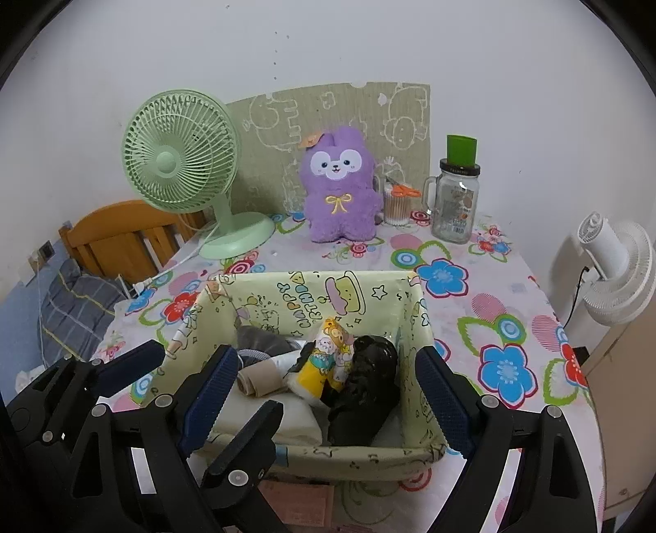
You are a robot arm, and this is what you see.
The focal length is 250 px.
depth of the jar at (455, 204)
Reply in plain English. Depth: 36.2 cm.
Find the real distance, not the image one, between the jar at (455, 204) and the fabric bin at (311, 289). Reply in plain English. 29.4 cm or so.
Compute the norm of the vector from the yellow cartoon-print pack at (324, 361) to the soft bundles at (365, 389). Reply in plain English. About 4.0 cm.
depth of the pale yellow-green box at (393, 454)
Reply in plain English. Its depth is about 9.9 cm.
